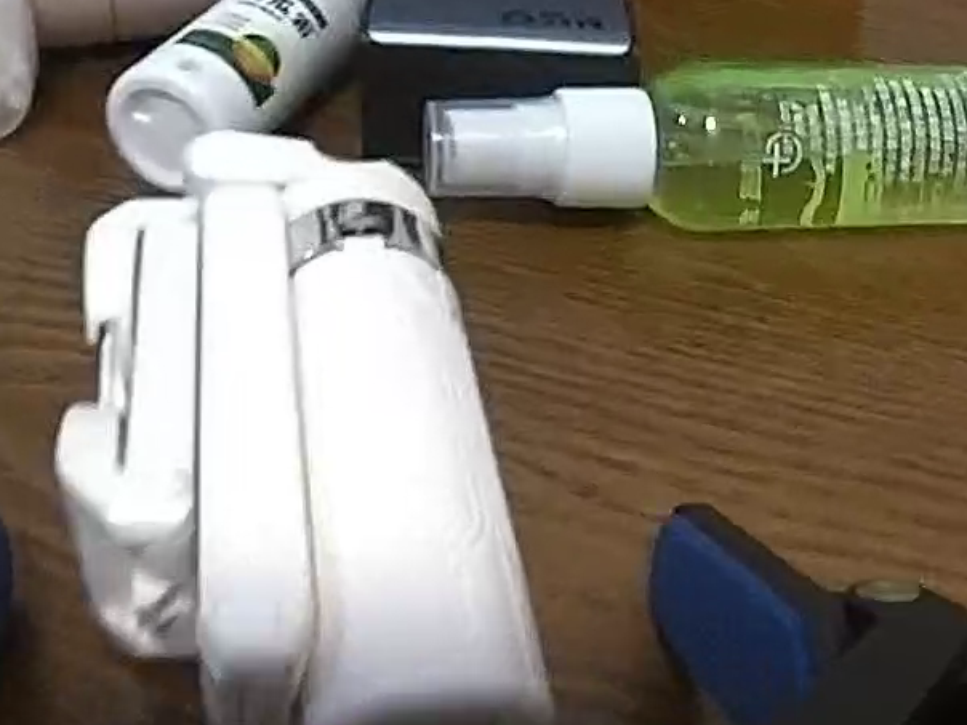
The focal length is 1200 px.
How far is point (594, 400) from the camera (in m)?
0.188
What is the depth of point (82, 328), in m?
0.203
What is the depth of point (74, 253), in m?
0.220
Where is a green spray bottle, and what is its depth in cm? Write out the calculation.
Location: (786, 141)
Edges: (744, 63), (744, 232)
Size in pixels = 232 − 63 = 169 px
Actual size ≈ 3.1 cm
Distance = focal length × actual size ÷ size in pixels = 1200 × 3.1 ÷ 169 = 22.0 cm
